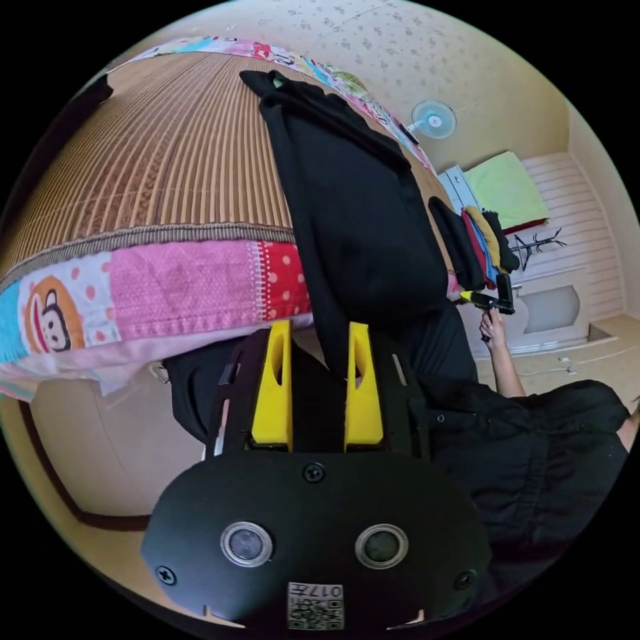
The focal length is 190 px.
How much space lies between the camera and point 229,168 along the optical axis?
5.12 inches

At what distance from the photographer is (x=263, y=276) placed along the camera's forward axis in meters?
0.155

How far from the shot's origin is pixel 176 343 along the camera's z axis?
0.124 metres

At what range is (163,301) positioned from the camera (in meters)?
0.108

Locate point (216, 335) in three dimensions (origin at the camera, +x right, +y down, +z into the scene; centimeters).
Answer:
(-9.0, 0.7, 14.2)

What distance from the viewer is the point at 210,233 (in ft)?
0.403

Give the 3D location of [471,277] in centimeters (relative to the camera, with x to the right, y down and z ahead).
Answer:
(48.8, -16.3, 50.0)

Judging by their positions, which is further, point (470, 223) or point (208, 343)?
point (470, 223)

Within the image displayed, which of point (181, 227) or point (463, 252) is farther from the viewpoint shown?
point (463, 252)

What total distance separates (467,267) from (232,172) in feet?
2.179

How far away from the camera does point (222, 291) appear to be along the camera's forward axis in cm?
13.5

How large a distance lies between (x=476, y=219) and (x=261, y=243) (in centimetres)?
81.0

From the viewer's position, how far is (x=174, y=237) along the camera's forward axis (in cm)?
10.6

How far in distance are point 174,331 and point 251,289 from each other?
72mm

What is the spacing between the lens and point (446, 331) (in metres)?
0.422

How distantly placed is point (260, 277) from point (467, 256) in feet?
2.100

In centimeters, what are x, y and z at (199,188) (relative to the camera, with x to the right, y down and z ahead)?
(-10.9, -11.9, 11.5)

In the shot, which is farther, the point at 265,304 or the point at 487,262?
the point at 487,262

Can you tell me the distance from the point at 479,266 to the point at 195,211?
78.4 centimetres

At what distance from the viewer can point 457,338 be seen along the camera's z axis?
0.426 m

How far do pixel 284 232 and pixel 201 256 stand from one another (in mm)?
80
